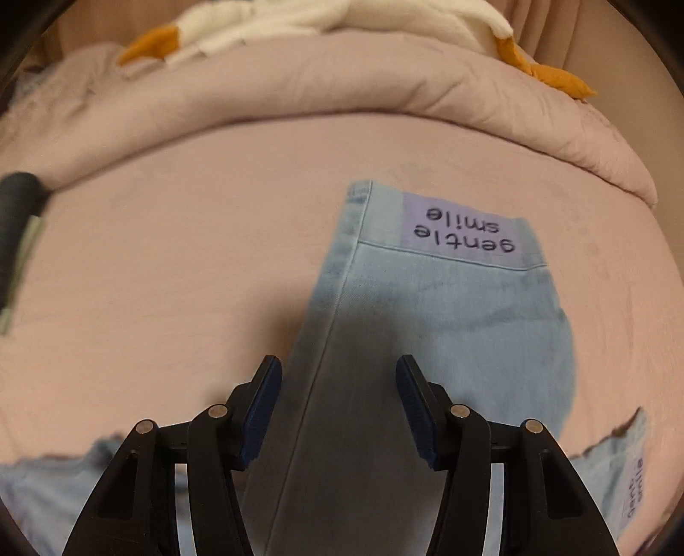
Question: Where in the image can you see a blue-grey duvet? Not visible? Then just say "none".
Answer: none

